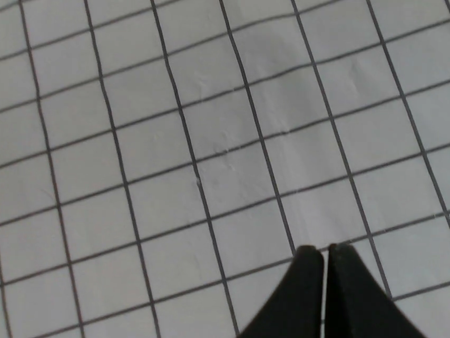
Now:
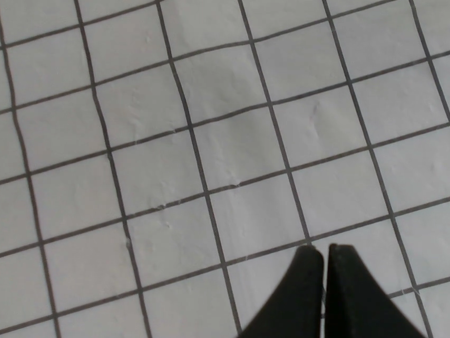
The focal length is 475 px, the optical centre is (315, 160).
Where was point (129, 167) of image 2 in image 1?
[197, 121]
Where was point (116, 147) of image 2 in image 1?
[185, 105]
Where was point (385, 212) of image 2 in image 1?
[418, 151]
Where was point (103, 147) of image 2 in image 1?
[174, 105]
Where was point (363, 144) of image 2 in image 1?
[396, 93]
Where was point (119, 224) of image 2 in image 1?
[190, 167]
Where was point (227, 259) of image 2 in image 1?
[281, 192]
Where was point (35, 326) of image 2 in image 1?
[122, 250]
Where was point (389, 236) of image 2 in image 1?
[421, 170]
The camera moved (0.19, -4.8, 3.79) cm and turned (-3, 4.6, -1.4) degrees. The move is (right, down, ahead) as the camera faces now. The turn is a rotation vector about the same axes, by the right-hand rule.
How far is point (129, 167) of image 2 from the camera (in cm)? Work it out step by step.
Same point in image 1: (197, 121)
Lens distortion: small
Without the rotation = (197, 121) rotated by (3, -4.6, 1.4) degrees = (156, 91)
Disparity in y = 91 - 167 = -76 px
Pixels from centre = 91 - 160 = -69 px
Depth = (focal length * move down - pixels from centre * move ahead) / disparity = (475 * (-4.8) - (-69) * 3.79) / (-76) = (-2280 - (-261.51)) / (-76) = -2018.49 / (-76) = 26.6 cm
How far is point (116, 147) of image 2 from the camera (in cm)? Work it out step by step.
Same point in image 1: (185, 105)
Lens distortion: small
Without the rotation = (185, 105) rotated by (3, -4.6, 1.4) degrees = (144, 74)
Disparity in y = 74 - 147 = -73 px
Pixels from centre = 74 - 160 = -86 px
Depth = (focal length * move down - pixels from centre * move ahead) / disparity = (475 * (-4.8) - (-86) * 3.79) / (-73) = (-2280 - (-325.94)) / (-73) = -1954.06 / (-73) = 26.8 cm
